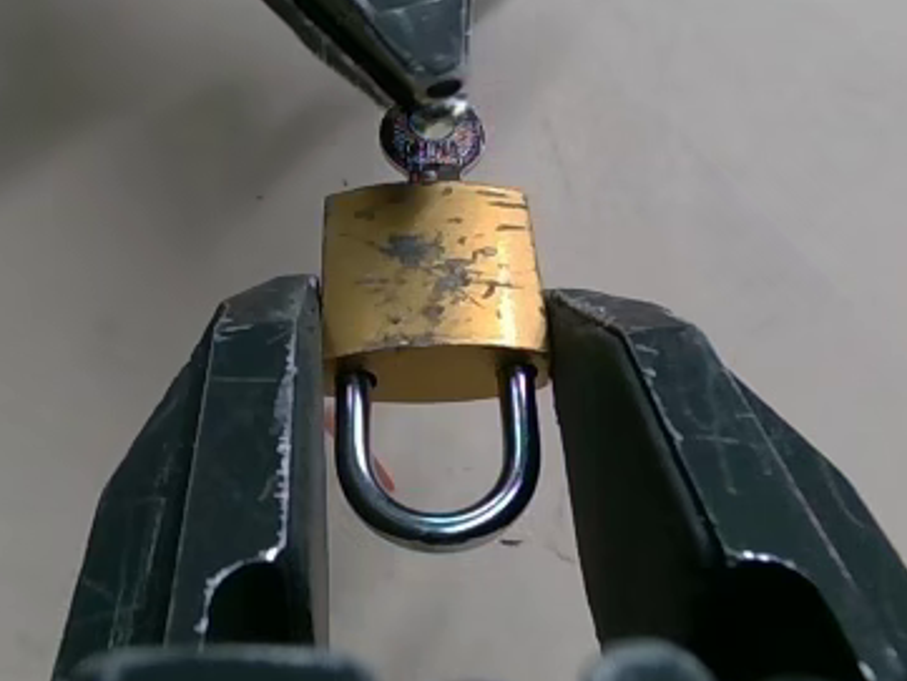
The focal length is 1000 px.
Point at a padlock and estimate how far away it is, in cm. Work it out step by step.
Pixel: (433, 285)
Opposite edges: (429, 184), (443, 549)
Size in the image = √((443 − 429)² + (549 − 184)²) = 365 px
Physical size ≈ 3.7 cm
Depth = focal length × physical size / size in the image = 1000 × 3.7 / 365 = 10.1 cm
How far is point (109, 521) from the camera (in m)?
0.067
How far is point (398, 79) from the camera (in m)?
0.110
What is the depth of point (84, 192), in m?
0.168
